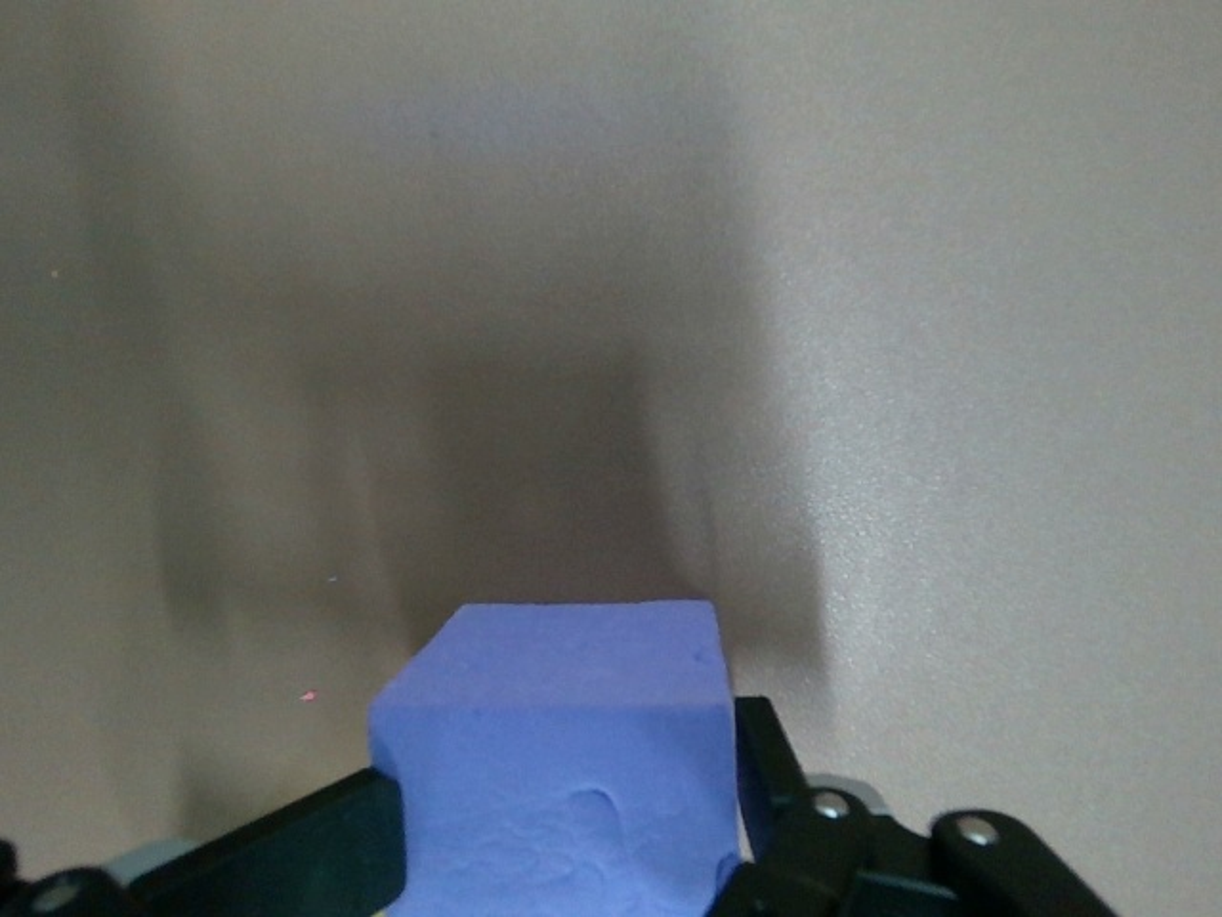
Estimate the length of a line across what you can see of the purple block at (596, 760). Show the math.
True size ≈ 6.0 cm
Endpoints: (375, 765), (734, 758)
Size in the image = √((734 - 375)² + (765 - 758)²) = 359 px
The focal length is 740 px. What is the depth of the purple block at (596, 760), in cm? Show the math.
Distance from the camera = focal length × true size / size in the image = 740 × 6.0 / 359 = 12.4 cm
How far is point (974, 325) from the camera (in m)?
0.16
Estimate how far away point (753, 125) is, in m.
0.16
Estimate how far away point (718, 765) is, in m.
0.12
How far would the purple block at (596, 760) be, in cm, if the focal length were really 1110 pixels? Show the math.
Distance from the camera = focal length × true size / size in the image = 1110 × 6.0 / 359 = 18.6 cm
